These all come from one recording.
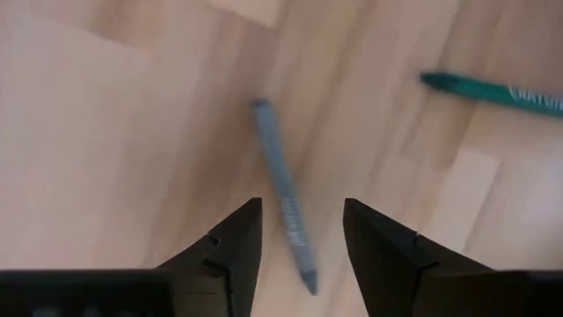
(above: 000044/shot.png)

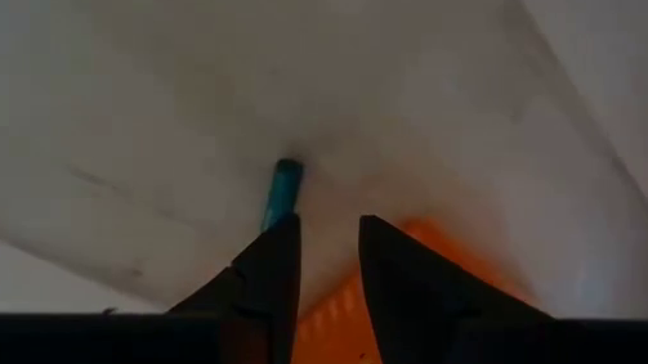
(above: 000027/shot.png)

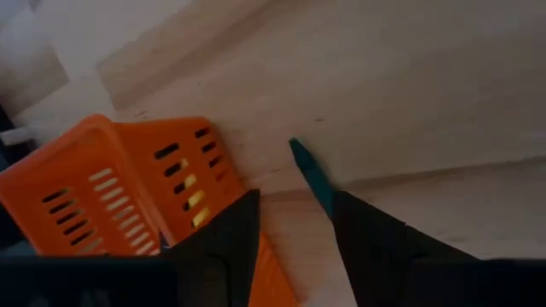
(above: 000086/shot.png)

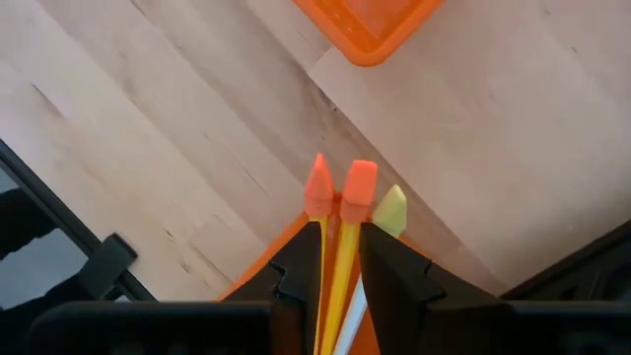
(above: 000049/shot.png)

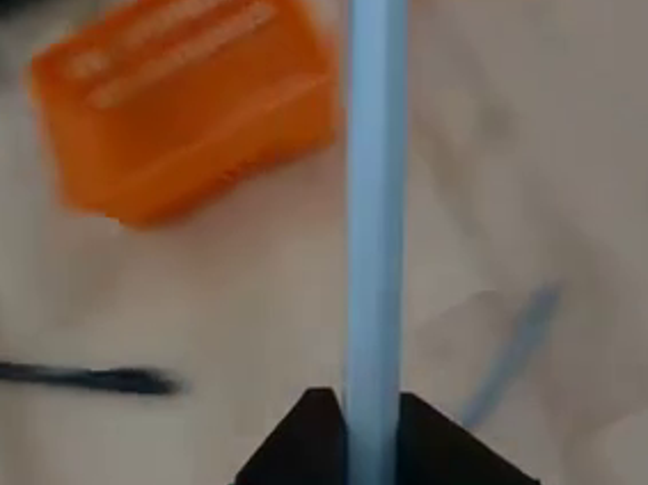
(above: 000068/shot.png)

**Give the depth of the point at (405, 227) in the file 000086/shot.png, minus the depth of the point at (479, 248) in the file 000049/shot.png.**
-10.2 cm

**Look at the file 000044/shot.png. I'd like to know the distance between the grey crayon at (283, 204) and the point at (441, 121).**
8.0 cm

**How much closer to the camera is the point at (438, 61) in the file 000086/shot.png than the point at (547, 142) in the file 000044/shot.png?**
4.4 cm

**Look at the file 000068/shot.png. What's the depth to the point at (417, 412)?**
9.5 cm

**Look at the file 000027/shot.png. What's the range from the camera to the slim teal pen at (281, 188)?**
11.9 cm

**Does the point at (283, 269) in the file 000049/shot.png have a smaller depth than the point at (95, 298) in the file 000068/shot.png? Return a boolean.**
true

